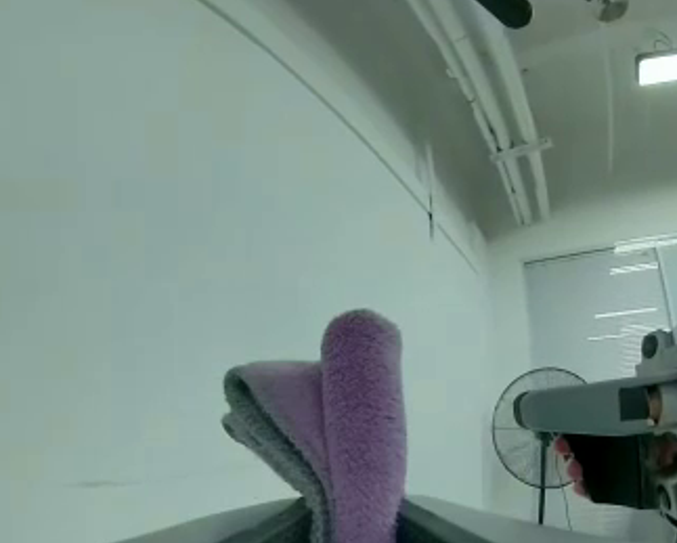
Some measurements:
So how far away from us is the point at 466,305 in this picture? 6.2 ft
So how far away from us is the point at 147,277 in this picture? 1.6 ft
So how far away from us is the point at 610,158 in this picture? 7.0 ft
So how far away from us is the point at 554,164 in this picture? 8.7 ft
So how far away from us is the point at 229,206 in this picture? 2.2 ft
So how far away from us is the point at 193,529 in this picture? 0.2 ft
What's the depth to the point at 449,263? 5.8 ft
